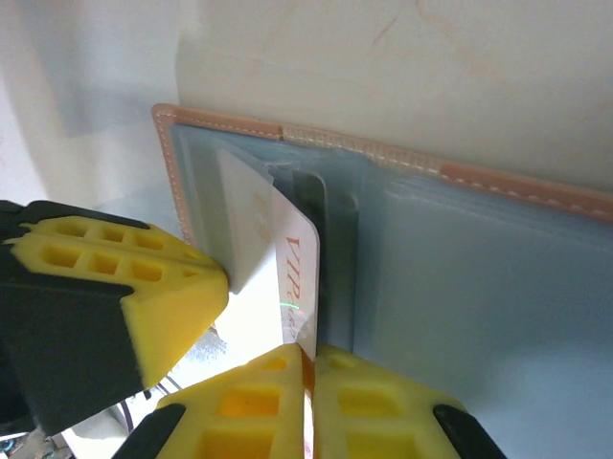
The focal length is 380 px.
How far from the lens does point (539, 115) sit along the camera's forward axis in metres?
0.060

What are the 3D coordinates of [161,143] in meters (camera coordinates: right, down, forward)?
(-0.055, -0.033, 0.144)

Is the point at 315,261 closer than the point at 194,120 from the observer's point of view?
Yes

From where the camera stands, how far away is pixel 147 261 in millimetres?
122

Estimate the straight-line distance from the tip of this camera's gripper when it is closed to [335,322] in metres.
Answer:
0.017

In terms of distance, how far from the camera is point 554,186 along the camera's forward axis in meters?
0.061

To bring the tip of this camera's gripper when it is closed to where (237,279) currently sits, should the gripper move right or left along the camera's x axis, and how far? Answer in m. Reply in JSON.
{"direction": "left", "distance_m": 0.025}

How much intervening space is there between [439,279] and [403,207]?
1.8 centimetres

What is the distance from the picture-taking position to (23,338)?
0.098 m

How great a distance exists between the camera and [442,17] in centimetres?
6.4

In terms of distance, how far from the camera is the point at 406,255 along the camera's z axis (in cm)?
8.5

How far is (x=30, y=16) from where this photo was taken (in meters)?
0.186

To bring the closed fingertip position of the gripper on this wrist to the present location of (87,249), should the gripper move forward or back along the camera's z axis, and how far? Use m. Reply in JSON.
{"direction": "forward", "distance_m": 0.023}

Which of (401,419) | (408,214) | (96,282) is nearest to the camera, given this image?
(401,419)

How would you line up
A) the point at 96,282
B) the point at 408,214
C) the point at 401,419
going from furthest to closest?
the point at 96,282
the point at 408,214
the point at 401,419

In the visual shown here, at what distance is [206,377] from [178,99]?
162 mm

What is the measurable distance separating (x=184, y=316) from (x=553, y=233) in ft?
0.334

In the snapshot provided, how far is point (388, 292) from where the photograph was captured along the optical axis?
0.305 ft

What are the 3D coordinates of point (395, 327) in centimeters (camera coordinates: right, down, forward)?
(2.3, 2.5, 9.7)

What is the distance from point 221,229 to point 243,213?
1.9 cm

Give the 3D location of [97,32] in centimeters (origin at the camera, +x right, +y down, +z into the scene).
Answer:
(-8.2, -7.7, 14.6)

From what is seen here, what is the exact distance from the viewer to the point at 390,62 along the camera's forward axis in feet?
0.240

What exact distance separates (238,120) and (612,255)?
0.092 m

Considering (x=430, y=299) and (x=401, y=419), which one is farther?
(x=430, y=299)

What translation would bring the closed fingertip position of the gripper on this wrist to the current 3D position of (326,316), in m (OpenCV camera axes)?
(0.005, -0.008, 0.015)

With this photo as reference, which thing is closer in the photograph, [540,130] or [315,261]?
[540,130]

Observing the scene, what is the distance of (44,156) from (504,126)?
12.14 inches
